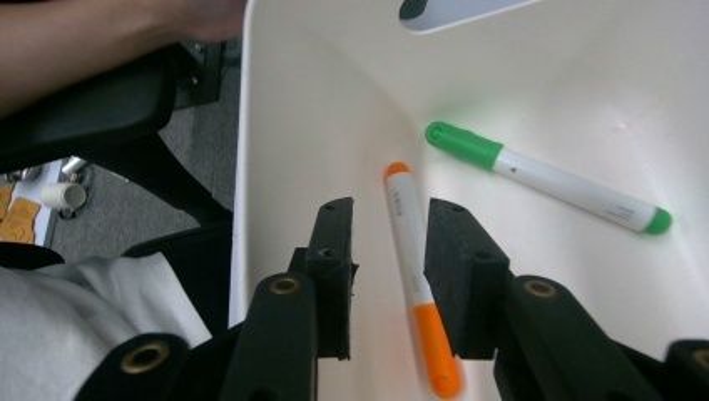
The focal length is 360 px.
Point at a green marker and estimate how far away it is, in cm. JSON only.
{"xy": [542, 177], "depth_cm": 20.6}
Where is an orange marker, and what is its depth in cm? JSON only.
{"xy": [415, 283], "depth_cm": 19.9}
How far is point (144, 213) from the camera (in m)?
1.15
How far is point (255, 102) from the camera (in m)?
0.11
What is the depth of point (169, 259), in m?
0.40
